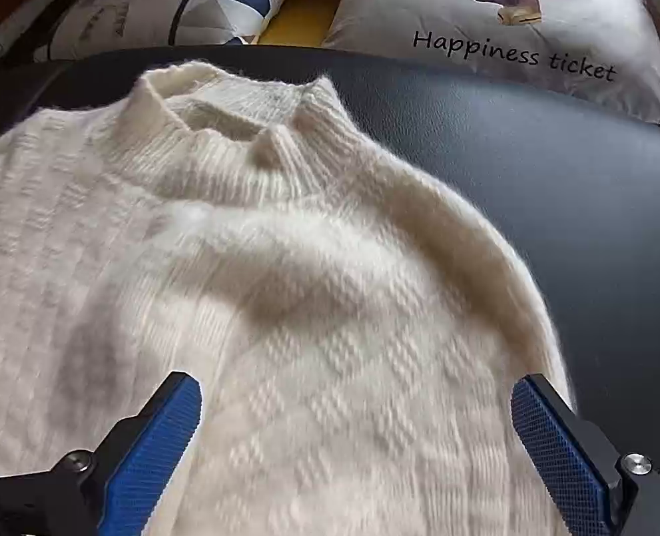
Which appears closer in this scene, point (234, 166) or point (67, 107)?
point (234, 166)

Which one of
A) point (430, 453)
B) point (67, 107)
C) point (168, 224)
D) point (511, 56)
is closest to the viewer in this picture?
point (430, 453)

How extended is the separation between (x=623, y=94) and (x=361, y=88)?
1.407 feet

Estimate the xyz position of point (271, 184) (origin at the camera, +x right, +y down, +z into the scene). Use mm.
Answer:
(-35, -50, 241)

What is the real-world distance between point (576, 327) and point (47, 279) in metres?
0.332

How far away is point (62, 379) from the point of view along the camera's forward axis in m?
0.199

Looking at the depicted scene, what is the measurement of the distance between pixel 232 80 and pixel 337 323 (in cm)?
20.8

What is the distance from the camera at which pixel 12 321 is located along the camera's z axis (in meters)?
0.219

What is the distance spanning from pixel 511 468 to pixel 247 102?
0.280 metres

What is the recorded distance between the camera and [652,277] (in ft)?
0.656

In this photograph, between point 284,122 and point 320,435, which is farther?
point 284,122

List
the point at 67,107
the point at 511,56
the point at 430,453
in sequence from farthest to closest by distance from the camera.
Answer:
the point at 511,56 → the point at 67,107 → the point at 430,453

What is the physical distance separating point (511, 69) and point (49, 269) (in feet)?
1.898

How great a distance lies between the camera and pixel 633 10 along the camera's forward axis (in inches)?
16.02

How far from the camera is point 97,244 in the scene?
238 millimetres

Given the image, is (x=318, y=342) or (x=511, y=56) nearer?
(x=318, y=342)

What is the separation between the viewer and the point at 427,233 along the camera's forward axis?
0.710 ft

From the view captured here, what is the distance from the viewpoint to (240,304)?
0.685 feet

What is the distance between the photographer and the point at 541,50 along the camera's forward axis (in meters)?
0.453

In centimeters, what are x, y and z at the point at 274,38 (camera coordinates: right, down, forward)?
(-9.9, -39.2, 62.0)

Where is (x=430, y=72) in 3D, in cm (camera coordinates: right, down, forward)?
(8.0, -15.8, 29.7)

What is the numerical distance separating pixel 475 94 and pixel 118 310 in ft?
0.937

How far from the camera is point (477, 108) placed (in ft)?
0.895
